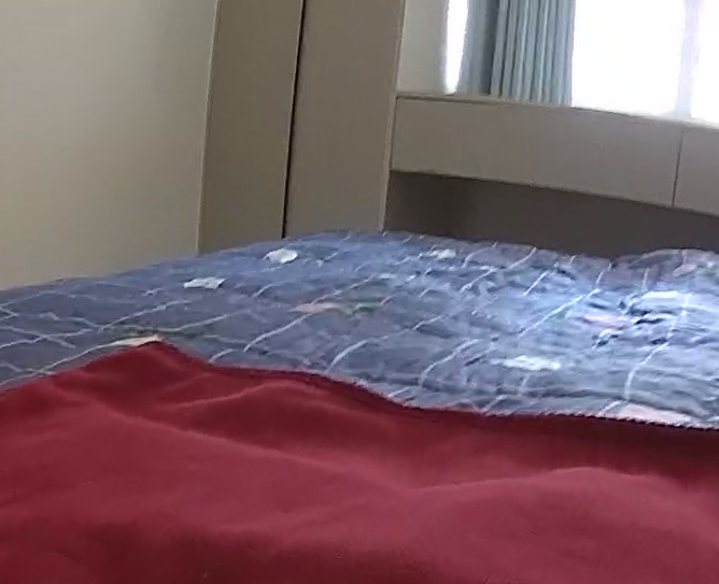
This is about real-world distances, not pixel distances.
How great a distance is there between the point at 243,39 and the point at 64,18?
0.591m

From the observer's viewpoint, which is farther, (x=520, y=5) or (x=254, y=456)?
(x=520, y=5)

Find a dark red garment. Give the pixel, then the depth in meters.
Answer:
(420,567), 0.196 meters

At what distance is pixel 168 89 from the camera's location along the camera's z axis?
6.783 ft

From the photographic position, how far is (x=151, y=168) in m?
2.050

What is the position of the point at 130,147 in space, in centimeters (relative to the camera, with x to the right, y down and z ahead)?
(-57.4, -38.4, 197.1)

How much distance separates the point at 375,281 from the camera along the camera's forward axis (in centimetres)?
91.5

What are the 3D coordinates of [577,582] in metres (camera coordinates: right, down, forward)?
(0.060, 0.079, 0.205)

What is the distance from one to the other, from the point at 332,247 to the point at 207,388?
2.579 ft

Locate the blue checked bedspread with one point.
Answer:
[635, 319]

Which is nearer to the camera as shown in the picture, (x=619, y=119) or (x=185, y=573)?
(x=185, y=573)

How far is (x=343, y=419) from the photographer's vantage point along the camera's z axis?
36.5cm

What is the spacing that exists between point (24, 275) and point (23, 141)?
0.299 metres

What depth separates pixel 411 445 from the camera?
34.8cm

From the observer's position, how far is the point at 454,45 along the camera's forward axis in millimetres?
2325

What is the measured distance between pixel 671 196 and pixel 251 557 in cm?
177.4

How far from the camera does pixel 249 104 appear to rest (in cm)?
217.6

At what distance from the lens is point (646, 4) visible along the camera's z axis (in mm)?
2306

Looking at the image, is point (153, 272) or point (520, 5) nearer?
point (153, 272)
